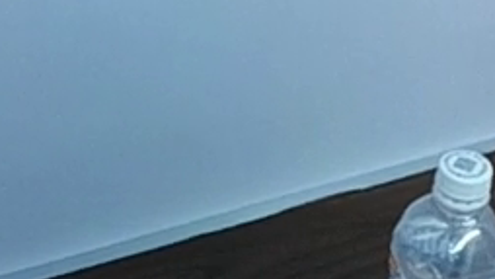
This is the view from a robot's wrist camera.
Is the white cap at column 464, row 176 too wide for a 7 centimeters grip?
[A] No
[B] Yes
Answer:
A
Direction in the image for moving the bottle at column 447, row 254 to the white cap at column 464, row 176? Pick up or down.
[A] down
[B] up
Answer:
B
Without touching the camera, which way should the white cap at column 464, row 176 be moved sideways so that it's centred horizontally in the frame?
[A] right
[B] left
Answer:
B
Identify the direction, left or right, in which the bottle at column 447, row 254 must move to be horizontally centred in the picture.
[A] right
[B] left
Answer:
B
